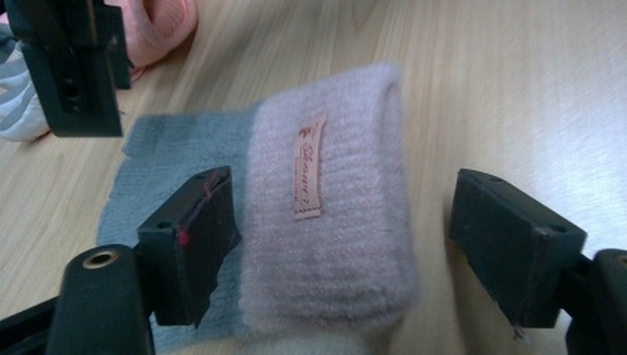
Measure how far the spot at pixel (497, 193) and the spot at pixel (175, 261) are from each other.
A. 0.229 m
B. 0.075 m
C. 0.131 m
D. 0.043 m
B. 0.075 m
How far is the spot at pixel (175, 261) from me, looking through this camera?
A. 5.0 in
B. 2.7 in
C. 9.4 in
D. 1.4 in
B. 2.7 in
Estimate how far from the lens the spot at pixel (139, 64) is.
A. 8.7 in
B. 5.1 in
A. 8.7 in
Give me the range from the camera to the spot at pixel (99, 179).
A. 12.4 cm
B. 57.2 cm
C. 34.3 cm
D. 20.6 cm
D. 20.6 cm
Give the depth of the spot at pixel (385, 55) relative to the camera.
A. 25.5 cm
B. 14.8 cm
B. 14.8 cm
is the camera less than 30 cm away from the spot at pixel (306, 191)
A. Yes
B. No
A. Yes
